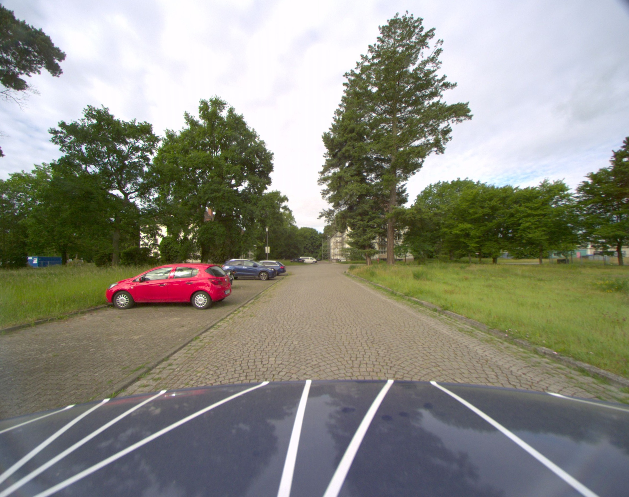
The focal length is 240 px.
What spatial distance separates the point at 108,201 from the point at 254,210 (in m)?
17.4

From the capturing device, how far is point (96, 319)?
22.6 feet

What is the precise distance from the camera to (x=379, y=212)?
30.1 m

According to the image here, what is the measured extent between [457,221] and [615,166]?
1601 centimetres

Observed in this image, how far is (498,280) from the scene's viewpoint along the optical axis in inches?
541

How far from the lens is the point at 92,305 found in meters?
7.66

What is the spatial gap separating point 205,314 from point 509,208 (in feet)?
128

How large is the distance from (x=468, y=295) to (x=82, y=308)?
13.4 m

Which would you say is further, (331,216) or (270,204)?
(270,204)

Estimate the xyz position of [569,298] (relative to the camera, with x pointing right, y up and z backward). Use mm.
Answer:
(9099, -1798, -8817)

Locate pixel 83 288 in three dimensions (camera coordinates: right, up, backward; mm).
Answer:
(-7962, -1374, -8053)

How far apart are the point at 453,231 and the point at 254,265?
98.7ft

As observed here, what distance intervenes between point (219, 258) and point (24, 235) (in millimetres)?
29509

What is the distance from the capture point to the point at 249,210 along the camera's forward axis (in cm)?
3627

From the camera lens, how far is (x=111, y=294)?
7449mm

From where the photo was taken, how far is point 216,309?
8.23 meters

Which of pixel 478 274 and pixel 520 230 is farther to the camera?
pixel 520 230

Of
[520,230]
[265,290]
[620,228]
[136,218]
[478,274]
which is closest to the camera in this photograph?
[265,290]

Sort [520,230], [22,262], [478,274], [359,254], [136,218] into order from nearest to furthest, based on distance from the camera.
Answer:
[478,274] < [136,218] < [520,230] < [22,262] < [359,254]

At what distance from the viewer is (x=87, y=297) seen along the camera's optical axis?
25.6 ft

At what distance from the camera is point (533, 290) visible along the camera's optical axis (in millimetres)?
10346

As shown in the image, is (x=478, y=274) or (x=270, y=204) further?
(x=270, y=204)

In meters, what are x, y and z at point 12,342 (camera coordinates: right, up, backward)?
(-6.55, -2.03, -5.00)
